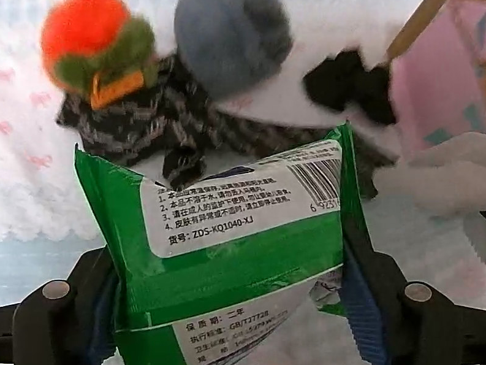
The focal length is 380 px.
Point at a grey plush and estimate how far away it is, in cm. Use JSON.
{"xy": [230, 23], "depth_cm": 22.9}
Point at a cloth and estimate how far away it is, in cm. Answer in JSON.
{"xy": [171, 116], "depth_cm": 24.2}
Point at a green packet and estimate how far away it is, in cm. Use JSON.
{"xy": [216, 261], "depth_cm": 8.7}
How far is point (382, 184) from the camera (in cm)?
18.9
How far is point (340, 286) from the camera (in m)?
0.098
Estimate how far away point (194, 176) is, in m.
0.244
